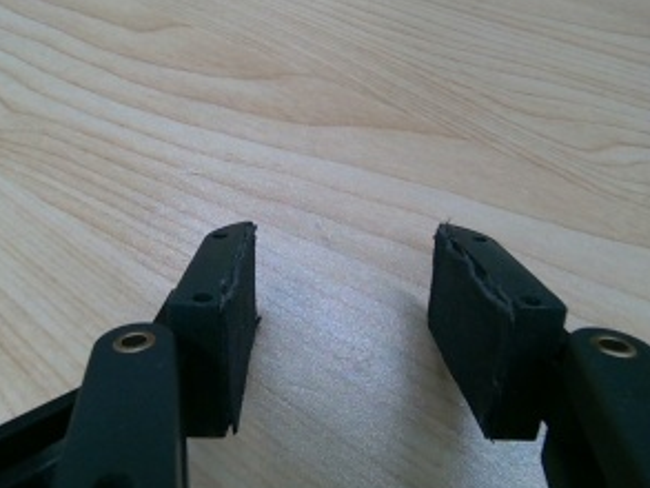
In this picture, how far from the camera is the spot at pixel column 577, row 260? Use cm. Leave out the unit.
12.1
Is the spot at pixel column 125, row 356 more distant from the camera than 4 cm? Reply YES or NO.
YES.
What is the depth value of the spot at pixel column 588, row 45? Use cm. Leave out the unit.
17.5
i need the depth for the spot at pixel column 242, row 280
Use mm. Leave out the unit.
82
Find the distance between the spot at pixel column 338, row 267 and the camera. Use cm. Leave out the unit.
11.7
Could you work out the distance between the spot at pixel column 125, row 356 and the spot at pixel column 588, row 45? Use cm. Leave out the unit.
18.5
